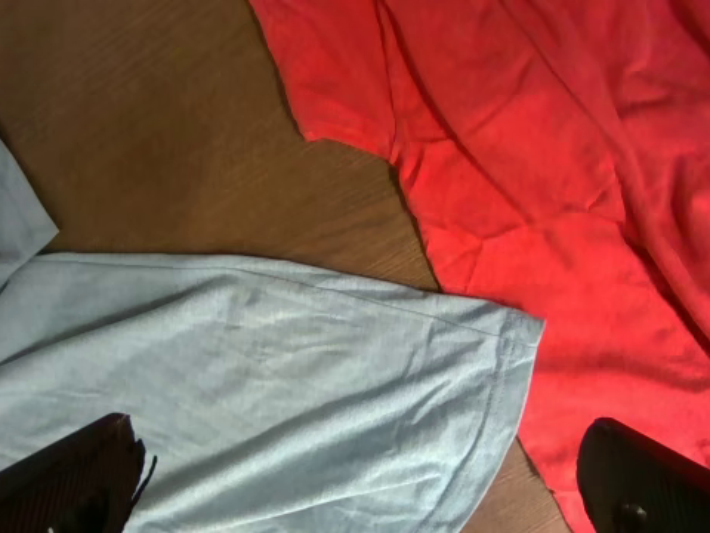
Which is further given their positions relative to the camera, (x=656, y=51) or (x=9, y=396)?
(x=9, y=396)

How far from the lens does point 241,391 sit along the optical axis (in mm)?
317

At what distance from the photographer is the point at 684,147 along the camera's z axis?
0.937 ft

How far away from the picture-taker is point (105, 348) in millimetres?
323

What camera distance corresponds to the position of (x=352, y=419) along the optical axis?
31.0 centimetres

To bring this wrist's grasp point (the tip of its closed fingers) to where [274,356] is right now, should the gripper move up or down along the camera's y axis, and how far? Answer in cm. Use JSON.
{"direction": "down", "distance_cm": 2.4}

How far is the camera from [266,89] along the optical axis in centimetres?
31.2

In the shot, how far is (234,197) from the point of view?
316mm

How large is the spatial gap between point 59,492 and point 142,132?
29.4 centimetres

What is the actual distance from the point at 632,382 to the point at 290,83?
28.1 cm

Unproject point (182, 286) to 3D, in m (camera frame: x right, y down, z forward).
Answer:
(-0.114, 0.013, 0.319)

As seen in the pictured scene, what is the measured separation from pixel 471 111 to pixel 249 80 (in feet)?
0.473

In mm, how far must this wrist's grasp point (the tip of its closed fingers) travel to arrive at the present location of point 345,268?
219

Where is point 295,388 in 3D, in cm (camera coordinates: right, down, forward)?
(-3.9, 8.0, 31.4)

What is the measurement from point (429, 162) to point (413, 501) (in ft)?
0.712

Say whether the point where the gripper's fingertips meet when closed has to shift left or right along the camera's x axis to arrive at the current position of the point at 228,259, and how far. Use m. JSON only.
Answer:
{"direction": "left", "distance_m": 0.083}

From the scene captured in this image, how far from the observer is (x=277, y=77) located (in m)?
0.312

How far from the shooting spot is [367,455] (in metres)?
0.309

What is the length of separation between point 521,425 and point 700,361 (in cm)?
11.3

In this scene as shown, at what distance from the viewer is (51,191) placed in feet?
1.070

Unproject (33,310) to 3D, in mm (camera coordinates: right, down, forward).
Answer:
(-220, 30, 328)

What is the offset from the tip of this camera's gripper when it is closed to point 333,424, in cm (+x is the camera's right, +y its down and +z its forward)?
(-1.4, 6.7, 21.6)

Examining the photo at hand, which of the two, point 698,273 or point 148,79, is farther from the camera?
point 148,79

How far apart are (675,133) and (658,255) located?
7.5cm
